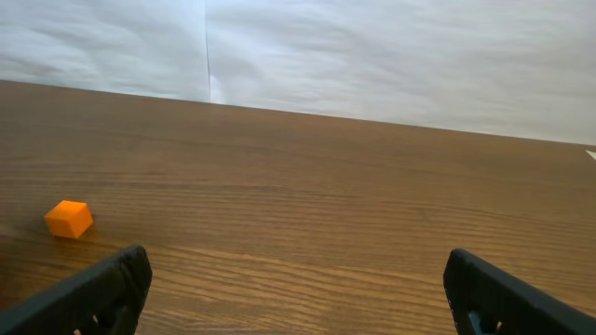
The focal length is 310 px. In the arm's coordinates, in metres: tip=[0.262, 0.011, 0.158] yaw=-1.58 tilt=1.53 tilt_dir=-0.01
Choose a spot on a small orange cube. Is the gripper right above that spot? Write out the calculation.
Small orange cube: at (69, 220)
Where the gripper would land: below the picture
Gap right in the picture ≈ -0.220 m
Gap up in the picture ≈ 0.161 m
Picture right, in the arm's axes = (cos(yaw), sin(yaw)) = (cos(-1.58), sin(-1.58)) = (-0.009, -1.000)
Picture up, in the arm's axes = (-sin(yaw), cos(yaw)) = (1.000, -0.009)
Move = gap right * picture right + gap up * picture up = -0.220 * (-0.009, -1.000) + 0.161 * (1.000, -0.009) = (0.163, 0.219) m
New position = tip + move = (0.262, 0.011) + (0.163, 0.219) = (0.425, 0.230) m
Distance to move = sqrt(0.163^2 + 0.219^2) = 0.273 m
Lined up (within 0.02 m)? 0.273 >= 0.02, so no
